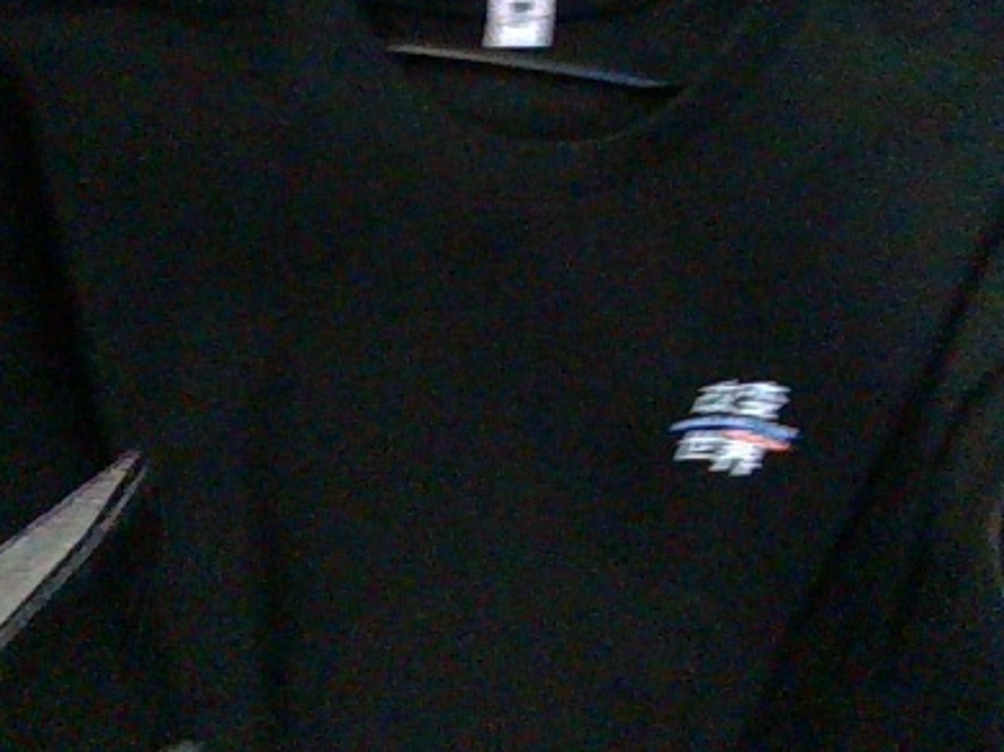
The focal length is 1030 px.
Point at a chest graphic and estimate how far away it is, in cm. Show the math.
Position in the image: (745, 426)
Edge pixels: (673, 425), (799, 432)
Size in the image = √((799 − 673)² + (432 − 425)²) = 126 px
True size ≈ 4.2 cm
Depth = focal length × true size ÷ size in the image = 1030 × 4.2 ÷ 126 = 34.3 cm
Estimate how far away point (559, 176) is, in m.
0.296
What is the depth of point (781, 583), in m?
0.370
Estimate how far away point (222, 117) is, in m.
0.292
